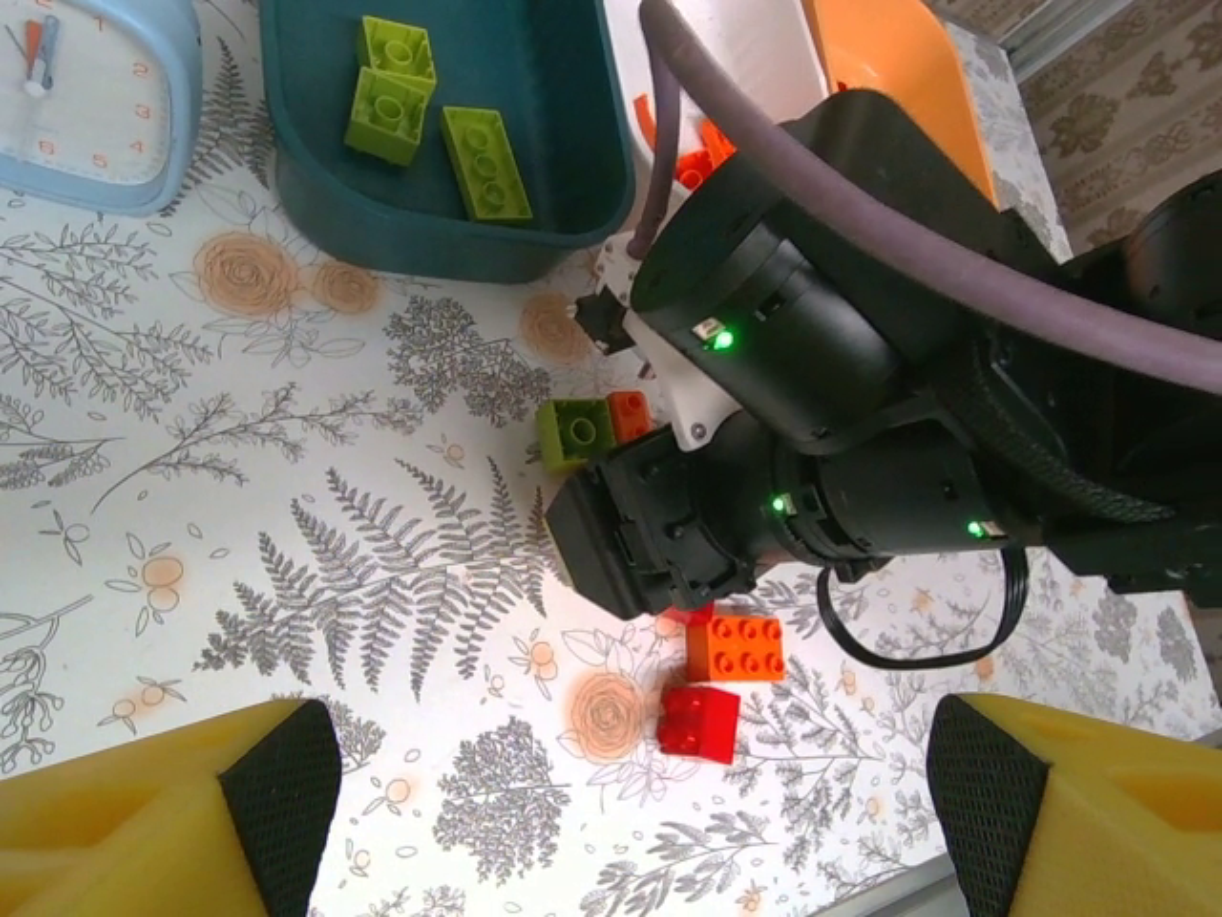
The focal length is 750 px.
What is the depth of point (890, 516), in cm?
20.1
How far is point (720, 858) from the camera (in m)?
0.35
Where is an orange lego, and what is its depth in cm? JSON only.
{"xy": [732, 648], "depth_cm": 36.7}
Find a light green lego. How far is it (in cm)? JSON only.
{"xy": [478, 142], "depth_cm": 38.4}
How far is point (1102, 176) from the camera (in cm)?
78.3
